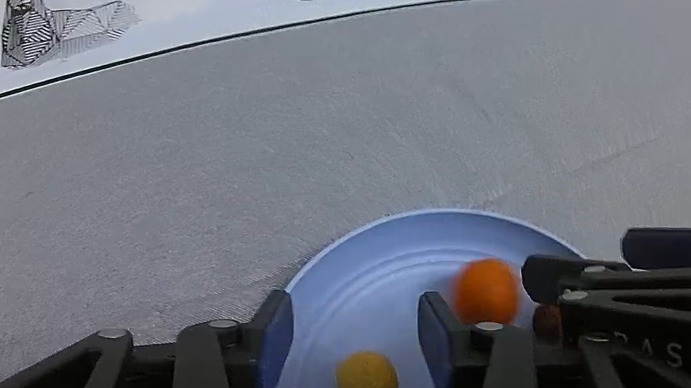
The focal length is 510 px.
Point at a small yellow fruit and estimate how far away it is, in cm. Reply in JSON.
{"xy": [367, 382], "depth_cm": 21.1}
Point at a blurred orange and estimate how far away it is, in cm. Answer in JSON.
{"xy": [484, 288], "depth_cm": 23.3}
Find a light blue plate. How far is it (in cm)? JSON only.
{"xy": [373, 262], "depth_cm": 25.3}
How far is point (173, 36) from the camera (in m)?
0.371
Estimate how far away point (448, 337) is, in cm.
10.9
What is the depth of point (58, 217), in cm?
26.0
